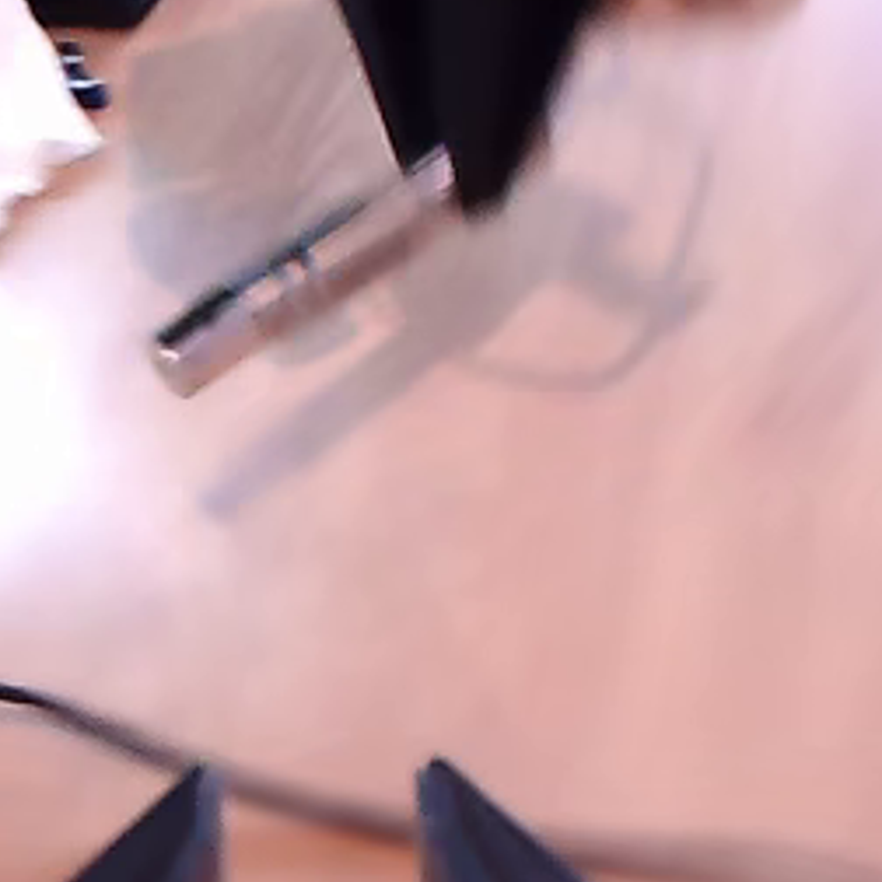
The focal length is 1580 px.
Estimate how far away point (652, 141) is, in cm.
40.8
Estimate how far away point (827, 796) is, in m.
0.30
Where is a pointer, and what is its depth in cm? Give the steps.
Pixel: (306, 288)
Opposite edges: (162, 373), (451, 181)
Size in the image = sqrt((451 - 162)^2 + (373 - 181)^2) = 347 px
Real size: about 6.7 cm
Distance from the camera = focal length * real size / size in the image = 1580 * 6.7 / 347 = 30.5 cm
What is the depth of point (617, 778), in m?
0.33
